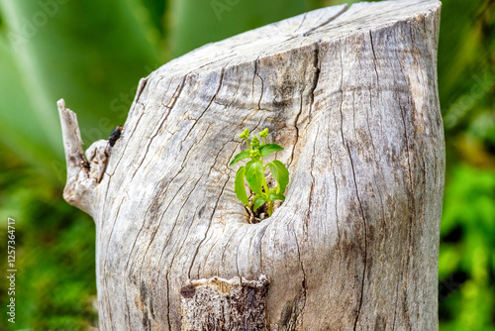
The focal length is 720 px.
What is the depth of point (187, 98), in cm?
65.8
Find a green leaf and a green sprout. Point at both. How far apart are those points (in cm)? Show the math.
Green leaf: at (241, 186), depth ~ 61.0 cm
Green sprout: at (258, 172), depth ~ 59.9 cm
Offset across the image ~ 1.9 cm
Depth offset = 61.0 - 59.9 = 1.1 cm
Distance = sqrt(offset across the image**2 + depth offset**2) = sqrt(1.9**2 + 1.1**2) = 2.2 cm
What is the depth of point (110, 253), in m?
0.64
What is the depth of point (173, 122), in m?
0.66
